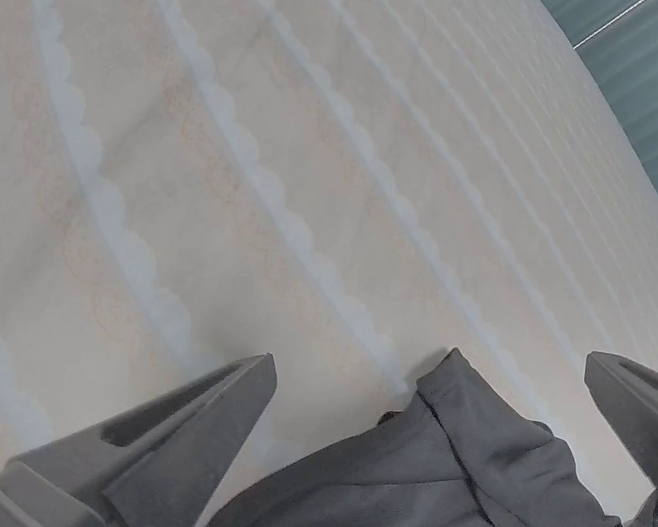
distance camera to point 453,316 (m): 0.23
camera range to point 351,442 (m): 0.16
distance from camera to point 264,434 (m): 0.16
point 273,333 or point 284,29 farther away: point 284,29
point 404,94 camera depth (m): 0.26
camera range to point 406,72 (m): 0.27
